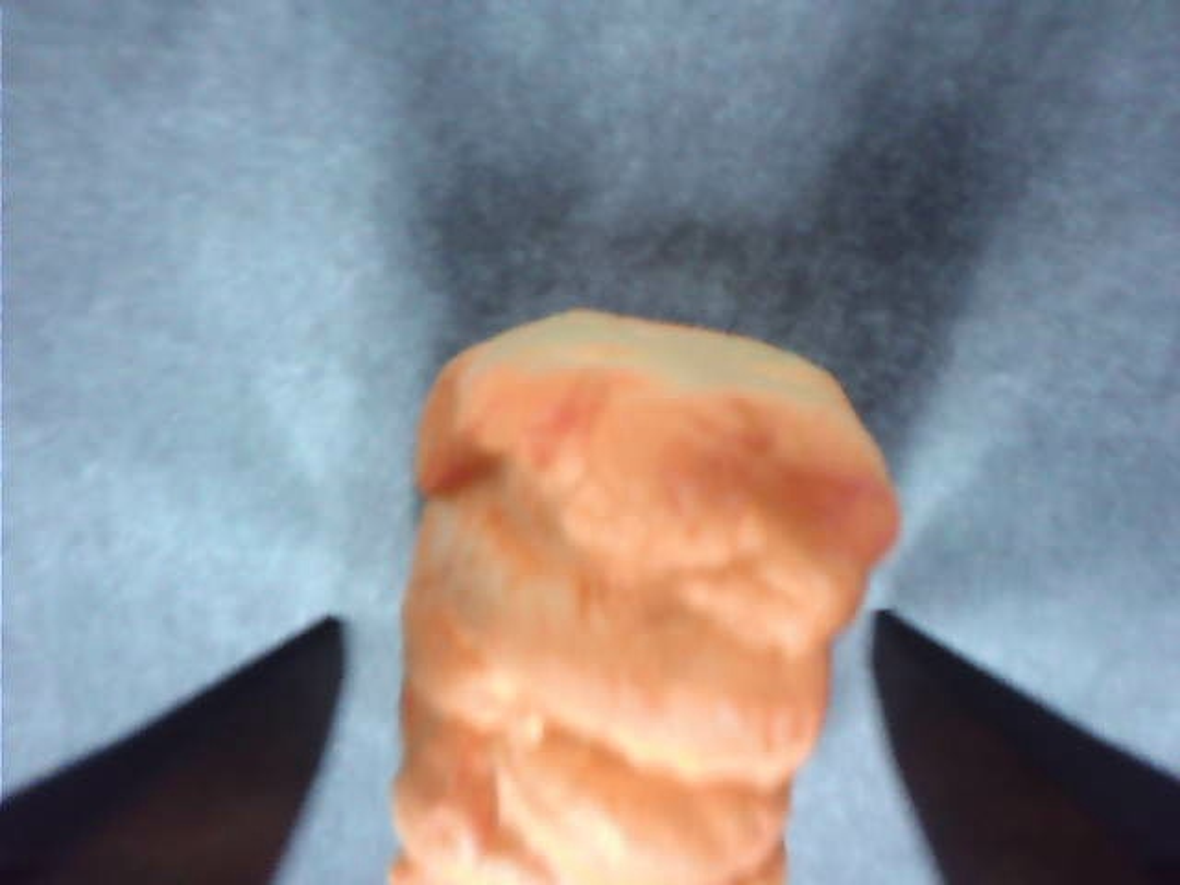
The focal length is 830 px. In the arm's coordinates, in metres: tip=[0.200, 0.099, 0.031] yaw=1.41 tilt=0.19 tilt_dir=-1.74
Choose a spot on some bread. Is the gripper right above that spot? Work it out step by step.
Bread: pixel (646, 611)
Going straight down, the gripper lands at: (611, 639)
Error right in the image ≈ 0.008 m
Error up in the image ≈ 0.025 m
Image right, in the arm's axes = (cos(yaw), sin(yaw)) = (cos(1.41), sin(1.41)) = (0.160, 0.987)
Image up, in the arm's axes = (-sin(yaw), cos(yaw)) = (-0.987, 0.160)
Move = error right × image right + error up × image up = 0.008 × (0.160, 0.987) + 0.025 × (-0.987, 0.160) = (-0.023, 0.012) m
Goal = tip + move = (0.200, 0.099) + (-0.023, 0.012) = (0.177, 0.111) m
Length of the move = √((-0.023)² + 0.012²) = 0.026 m
Lined up (within 0.02 m)? 0.026 ≥ 0.02, so no
